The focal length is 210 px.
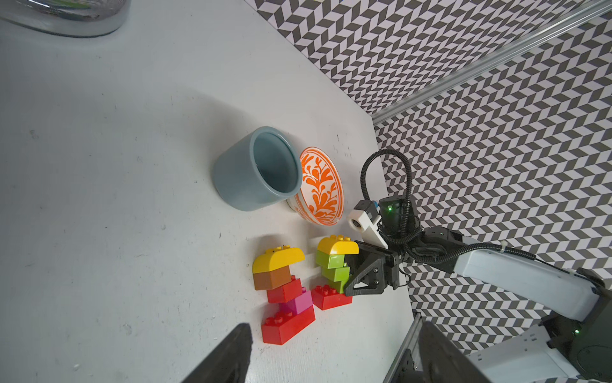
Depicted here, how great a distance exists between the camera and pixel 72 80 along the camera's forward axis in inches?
6.74

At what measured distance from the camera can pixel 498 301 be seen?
66.3 centimetres

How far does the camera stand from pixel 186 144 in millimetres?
234

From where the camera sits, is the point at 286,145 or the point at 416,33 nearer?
the point at 286,145

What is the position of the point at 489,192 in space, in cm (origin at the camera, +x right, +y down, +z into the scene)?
(51.9, -4.2, 68.0)

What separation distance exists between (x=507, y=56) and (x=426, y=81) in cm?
21.8

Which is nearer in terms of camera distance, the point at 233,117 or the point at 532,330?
the point at 233,117

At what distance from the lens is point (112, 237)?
17.1cm

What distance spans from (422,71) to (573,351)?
2.293 feet

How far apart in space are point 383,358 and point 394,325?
0.108 metres

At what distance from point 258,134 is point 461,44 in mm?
682

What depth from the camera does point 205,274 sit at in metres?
0.222

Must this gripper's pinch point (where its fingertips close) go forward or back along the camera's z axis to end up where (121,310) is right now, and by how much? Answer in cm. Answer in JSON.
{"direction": "forward", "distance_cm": 7.1}

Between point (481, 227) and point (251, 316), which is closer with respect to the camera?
point (251, 316)

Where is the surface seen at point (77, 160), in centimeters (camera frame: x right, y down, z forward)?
(-19.0, -3.3, 16.4)

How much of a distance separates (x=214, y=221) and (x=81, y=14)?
183 millimetres

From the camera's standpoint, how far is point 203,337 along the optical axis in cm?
20.8

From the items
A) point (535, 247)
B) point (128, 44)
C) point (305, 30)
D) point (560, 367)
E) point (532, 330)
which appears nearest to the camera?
point (128, 44)

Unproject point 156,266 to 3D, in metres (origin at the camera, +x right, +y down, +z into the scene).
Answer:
(-0.150, 0.051, 0.189)

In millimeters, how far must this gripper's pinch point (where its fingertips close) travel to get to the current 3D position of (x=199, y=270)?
178

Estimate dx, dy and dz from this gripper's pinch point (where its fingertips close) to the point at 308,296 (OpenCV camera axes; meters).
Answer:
(-0.023, 0.067, 0.205)

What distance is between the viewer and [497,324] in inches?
26.17

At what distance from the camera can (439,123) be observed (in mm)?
763

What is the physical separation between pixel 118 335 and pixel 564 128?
958 millimetres

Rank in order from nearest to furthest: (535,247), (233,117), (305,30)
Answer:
(233,117)
(305,30)
(535,247)

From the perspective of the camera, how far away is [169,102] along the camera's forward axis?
0.751 ft

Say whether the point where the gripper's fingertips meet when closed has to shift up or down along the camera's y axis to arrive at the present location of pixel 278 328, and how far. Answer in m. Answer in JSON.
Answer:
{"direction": "down", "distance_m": 0.082}
